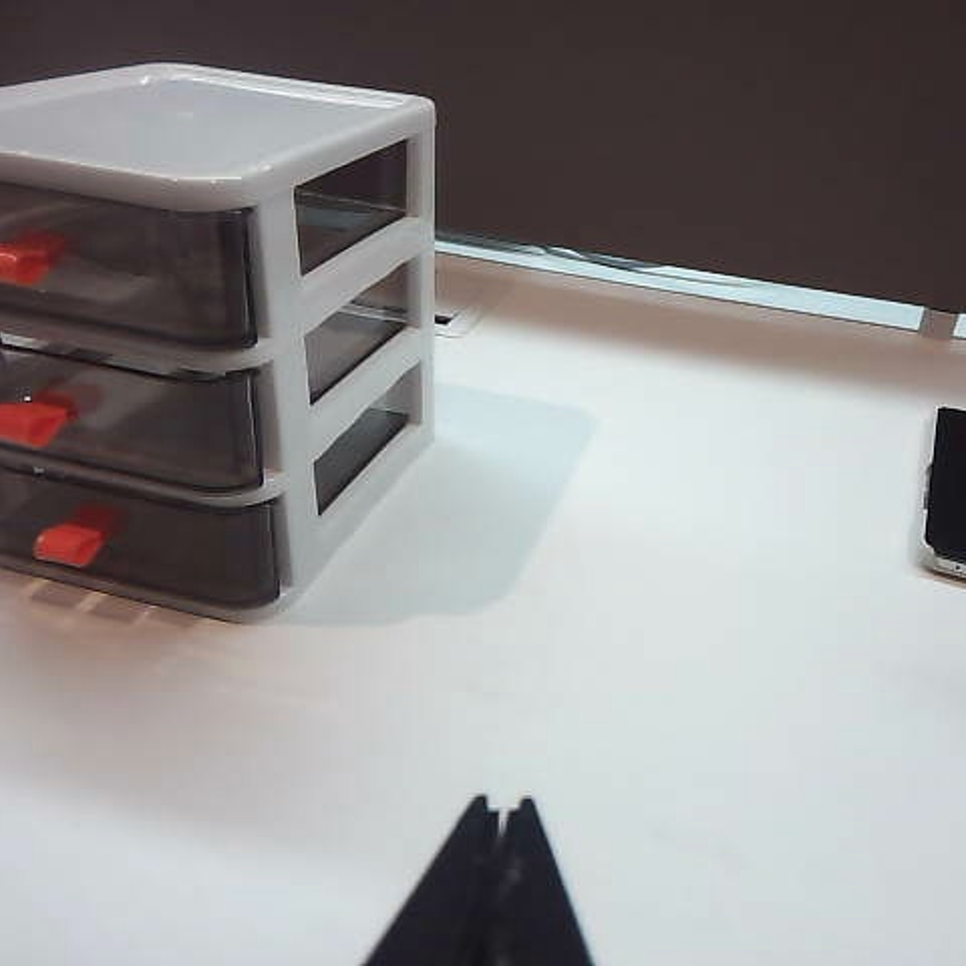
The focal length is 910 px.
The along-axis distance from the fingertips to the small red handle works out to 18.3 centimeters.
Compared with the jaws, the small red handle is off to the left.
